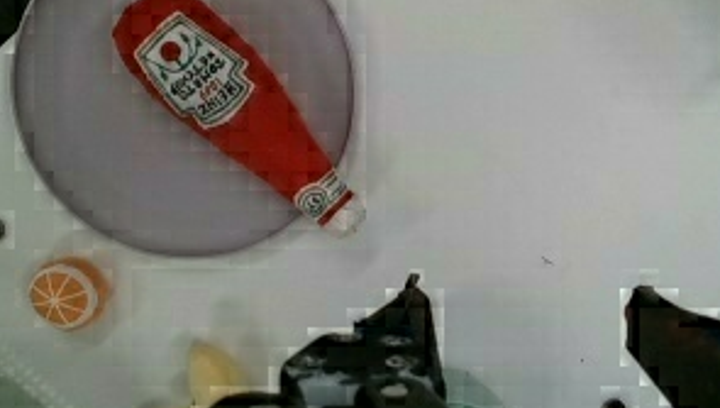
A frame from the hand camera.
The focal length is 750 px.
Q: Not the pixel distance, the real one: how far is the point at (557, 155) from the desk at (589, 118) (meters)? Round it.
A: Around 0.03 meters.
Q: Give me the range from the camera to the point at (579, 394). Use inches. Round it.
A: That's 20 inches.
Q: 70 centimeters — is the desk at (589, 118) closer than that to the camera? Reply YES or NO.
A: YES
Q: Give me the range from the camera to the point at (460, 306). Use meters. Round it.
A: The point at (460, 306) sits about 0.50 meters away.
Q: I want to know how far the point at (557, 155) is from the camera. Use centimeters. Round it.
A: Its depth is about 49 centimeters.
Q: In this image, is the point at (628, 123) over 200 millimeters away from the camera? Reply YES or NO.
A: YES
